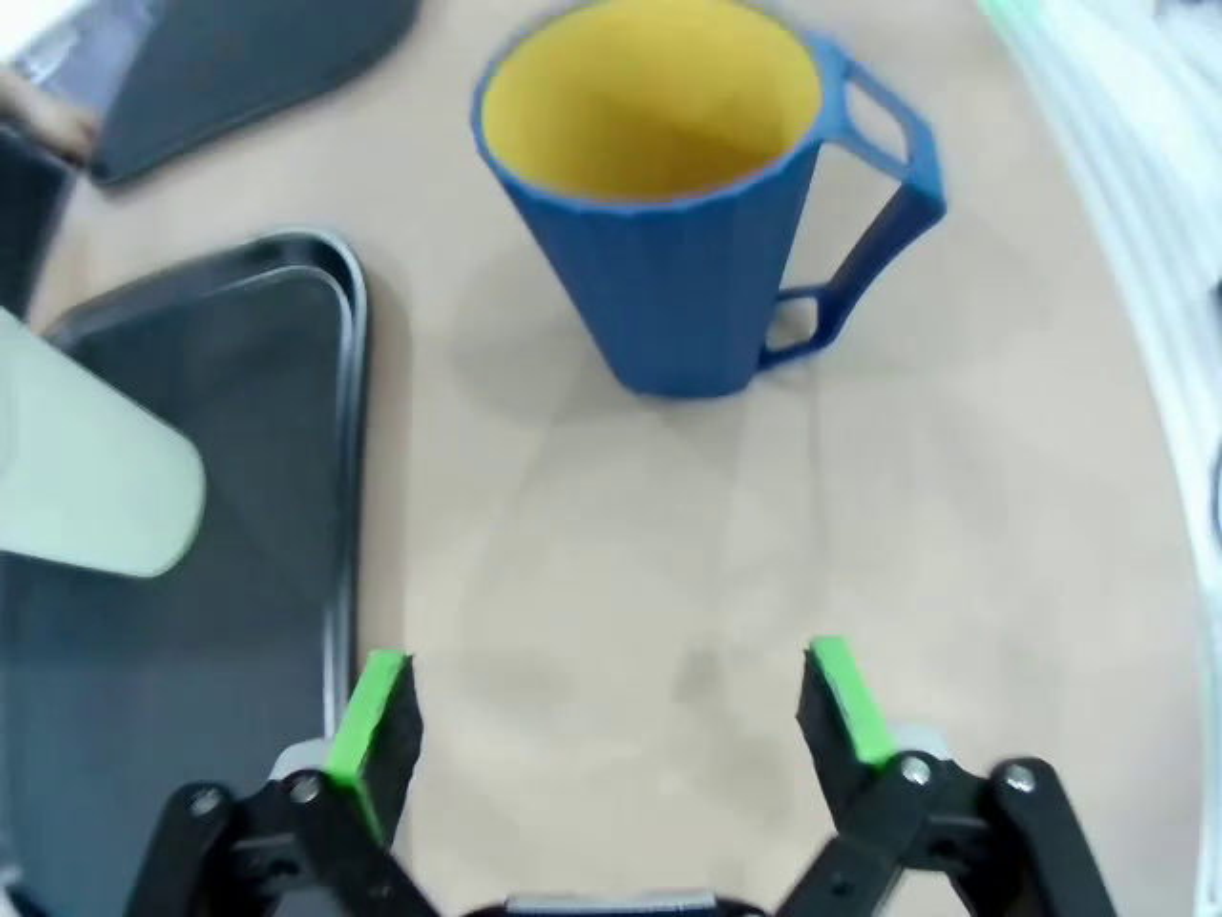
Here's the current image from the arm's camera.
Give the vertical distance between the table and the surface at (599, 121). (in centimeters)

8.3

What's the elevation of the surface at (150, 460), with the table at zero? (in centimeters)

3.8

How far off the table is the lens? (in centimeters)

22.0

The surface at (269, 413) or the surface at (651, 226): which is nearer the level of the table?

surface at (269, 413)

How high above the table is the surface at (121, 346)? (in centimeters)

0.0

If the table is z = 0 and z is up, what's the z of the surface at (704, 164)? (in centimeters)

5.9

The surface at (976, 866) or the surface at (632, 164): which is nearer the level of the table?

surface at (632, 164)

